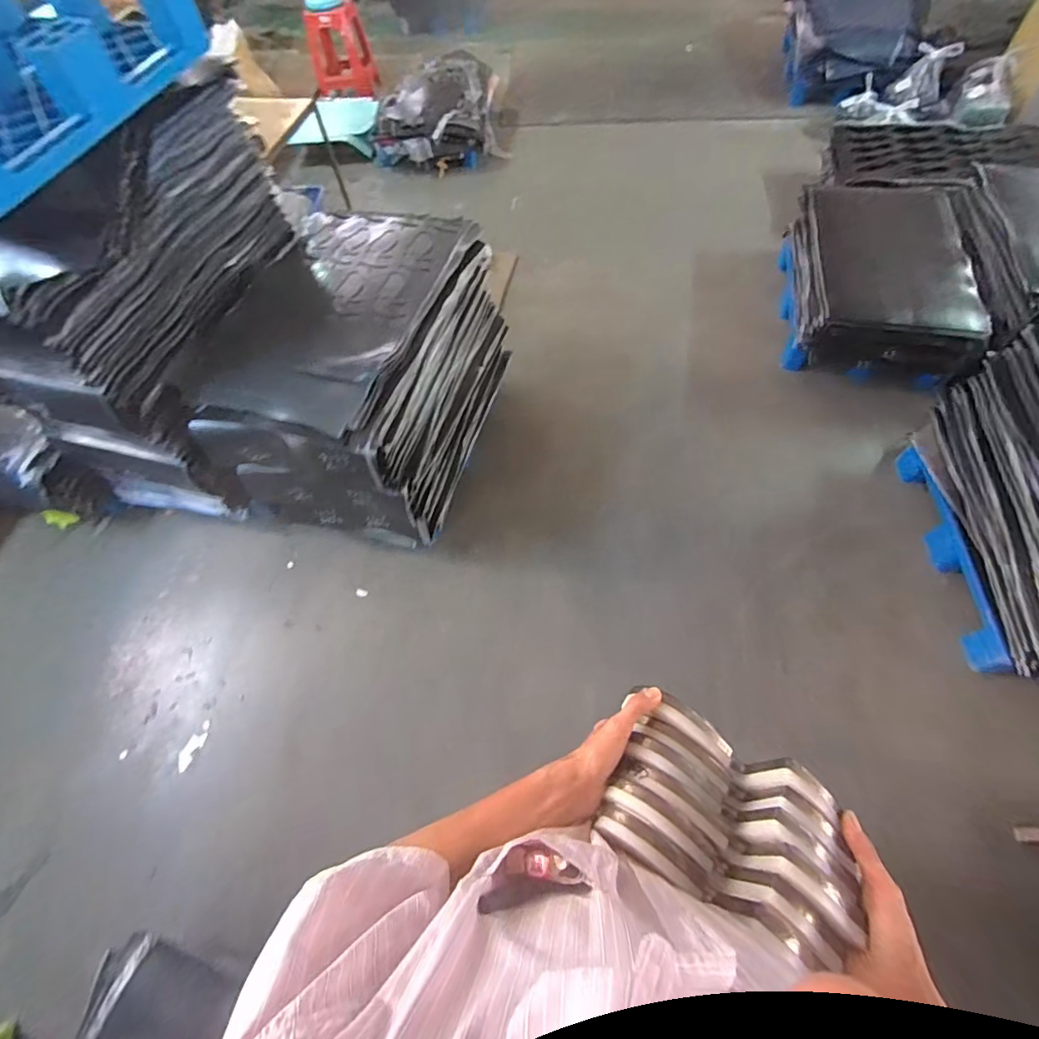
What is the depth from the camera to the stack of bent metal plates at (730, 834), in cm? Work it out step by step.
Edge pixels: (612, 773), (867, 936)
True span across the view ≈ 28.5 cm
Span in pixels = sqrt((867 - 612)^2 + (936 - 773)^2) = 303 px
Focal length ≈ 490 px
Depth = focal length * true span / span in pixels = 490 * 28.5 / 303 = 46.1 cm
